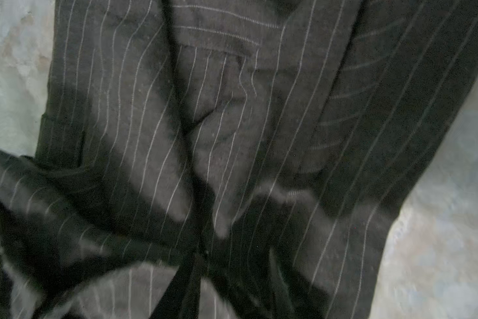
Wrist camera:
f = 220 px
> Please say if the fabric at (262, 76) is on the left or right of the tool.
Right.
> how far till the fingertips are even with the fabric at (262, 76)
5.8 centimeters.
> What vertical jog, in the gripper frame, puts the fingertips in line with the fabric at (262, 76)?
6.1 centimeters up.
